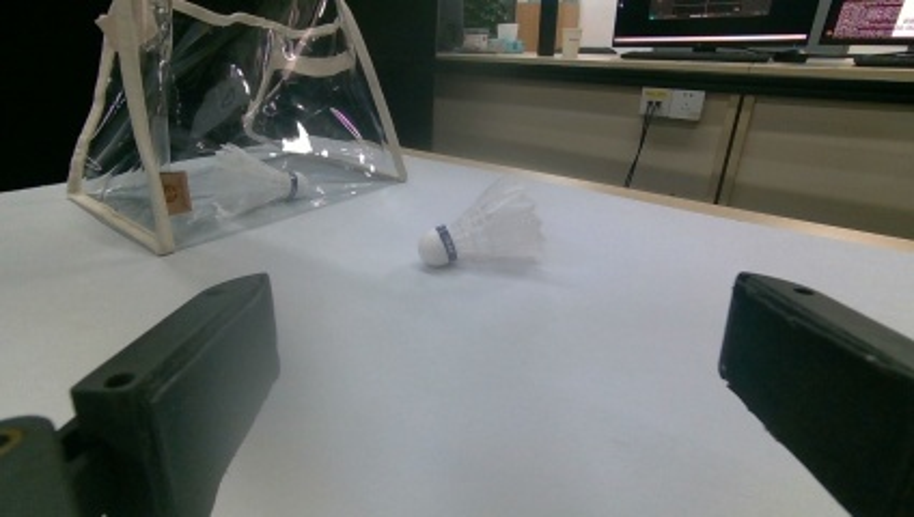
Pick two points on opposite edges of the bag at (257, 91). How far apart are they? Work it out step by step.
Real size ≈ 26.2 cm
Edges: (75, 147), (368, 57)
Apparent size = sqrt((368 - 75)^2 + (147 - 57)^2) = 307 px
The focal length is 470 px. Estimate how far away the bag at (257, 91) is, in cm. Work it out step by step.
Depth = focal length * real size / apparent size = 470 * 26.2 / 307 = 40.1 cm
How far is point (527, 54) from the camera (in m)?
1.53
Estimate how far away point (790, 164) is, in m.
1.08
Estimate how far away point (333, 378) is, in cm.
21.7
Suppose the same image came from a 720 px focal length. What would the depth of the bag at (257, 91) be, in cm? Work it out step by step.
Depth = focal length * real size / apparent size = 720 * 26.2 / 307 = 61.4 cm
